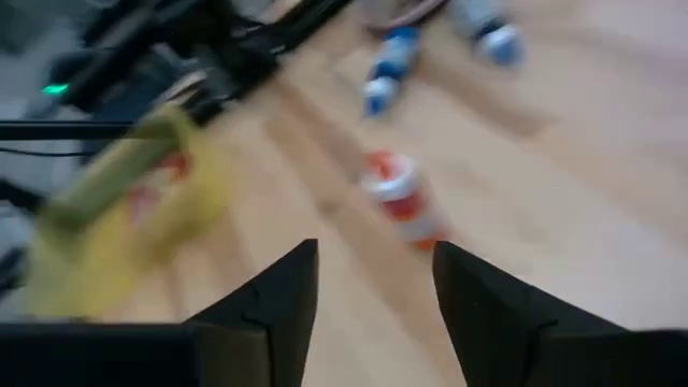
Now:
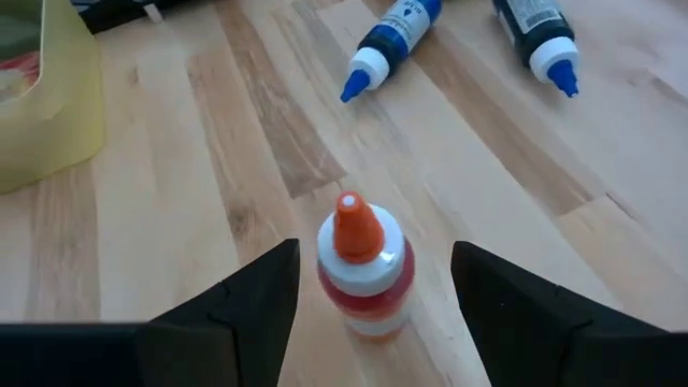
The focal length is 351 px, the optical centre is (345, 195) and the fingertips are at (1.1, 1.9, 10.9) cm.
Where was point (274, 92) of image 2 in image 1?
[326, 128]
